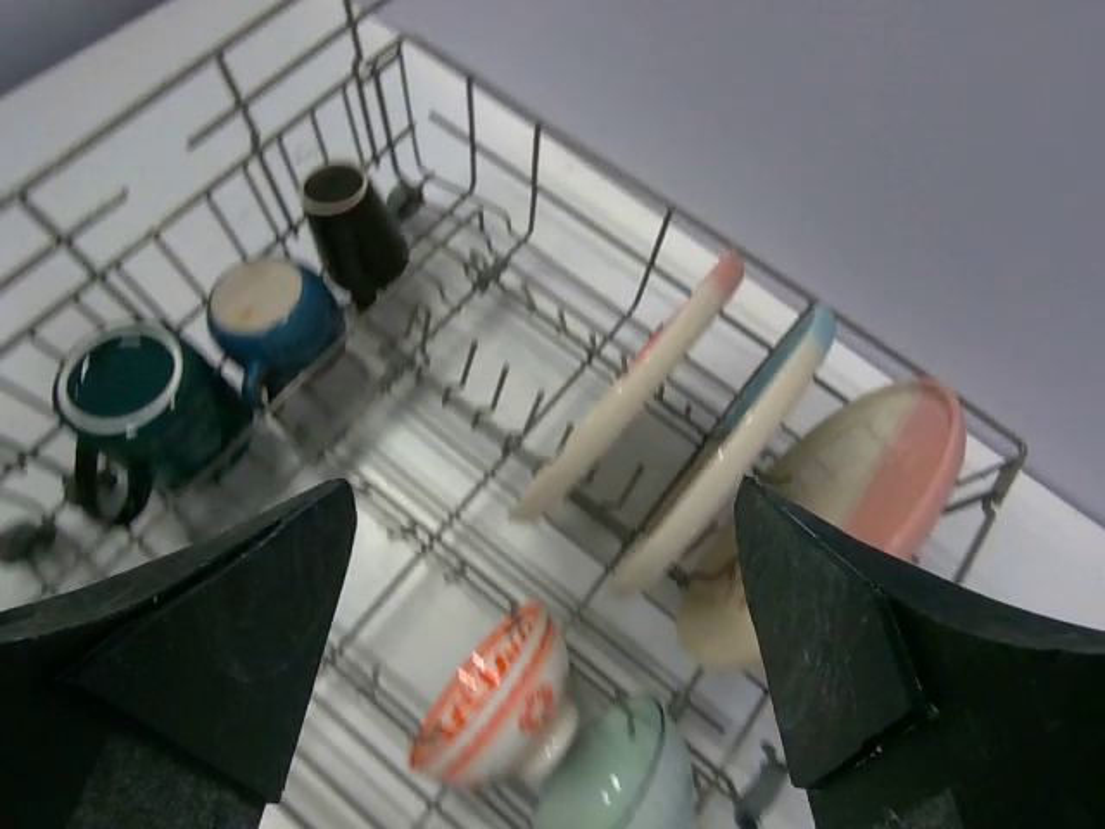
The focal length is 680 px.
| more distant: the dark brown mug located at (354, 228) or the teal mug located at (147, 406) | dark brown mug |
| line length the teal mug located at (147, 406) to the dark brown mug located at (354, 228) (inches) | 7.0 |
| the dark brown mug located at (354, 228) est. width (inches) | 2.2 |
| the dark brown mug located at (354, 228) span (inches) | 3.6 |
